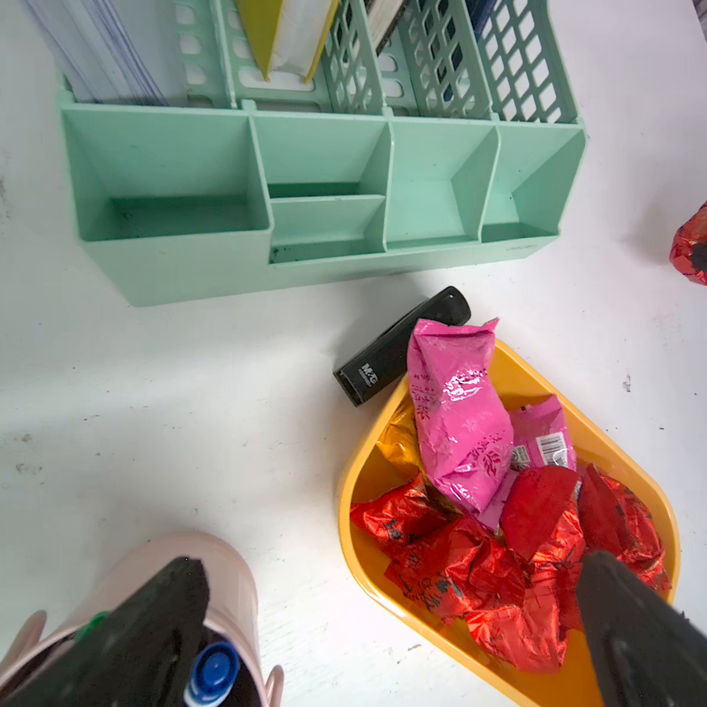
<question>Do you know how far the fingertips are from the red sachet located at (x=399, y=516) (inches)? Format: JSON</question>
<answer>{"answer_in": 6.2}</answer>
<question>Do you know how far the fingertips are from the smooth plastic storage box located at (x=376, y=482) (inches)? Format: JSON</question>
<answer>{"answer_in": 6.8}</answer>
